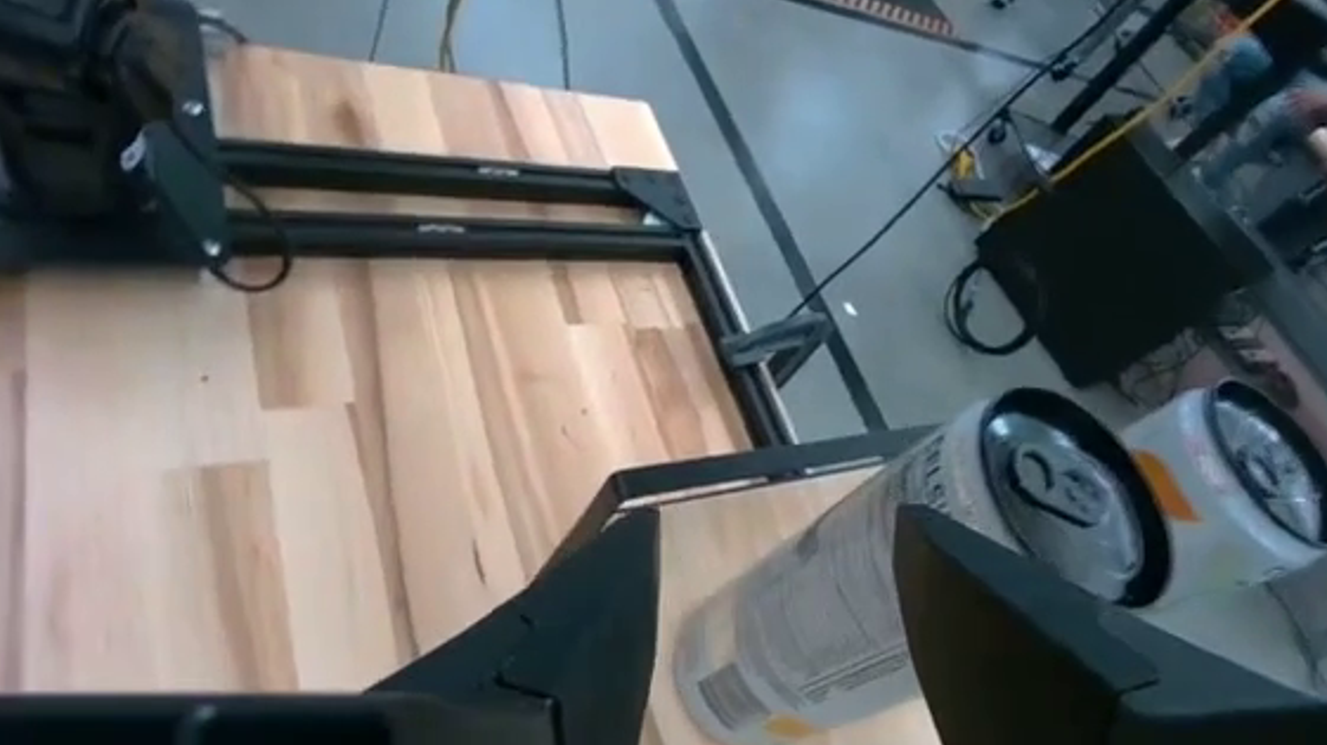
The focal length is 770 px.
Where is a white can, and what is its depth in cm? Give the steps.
Location: (1247, 490)
Endpoints: (1215, 386), (1260, 579)
Apparent span = sqrt((1260 - 1215)**2 + (579 - 386)**2) = 198 px
Physical span ~ 5.6 cm
Depth = focal length * physical span / apparent span = 770 * 5.6 / 198 = 21.8 cm
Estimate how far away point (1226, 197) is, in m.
2.302
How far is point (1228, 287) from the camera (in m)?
1.960
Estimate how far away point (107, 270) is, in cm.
39.8
